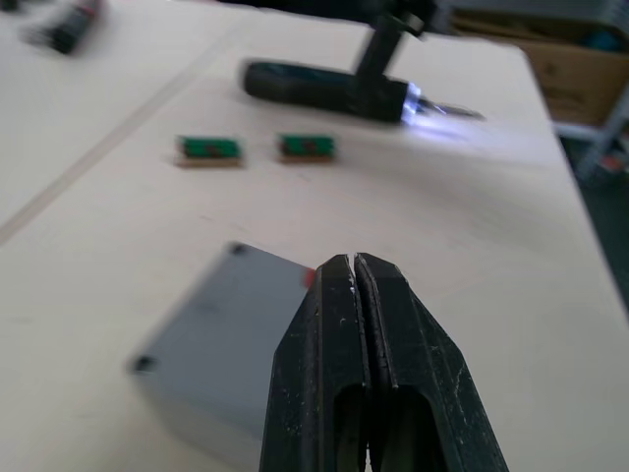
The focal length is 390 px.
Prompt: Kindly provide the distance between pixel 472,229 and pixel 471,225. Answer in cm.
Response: 0.5 centimeters

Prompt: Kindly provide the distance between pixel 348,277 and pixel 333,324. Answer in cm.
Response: 1.4 centimeters

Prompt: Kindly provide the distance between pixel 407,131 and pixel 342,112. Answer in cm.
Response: 6.7 centimeters

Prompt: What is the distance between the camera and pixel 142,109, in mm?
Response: 379 millimeters

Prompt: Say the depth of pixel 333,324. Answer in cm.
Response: 6.7 centimeters

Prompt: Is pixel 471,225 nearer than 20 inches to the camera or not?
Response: yep

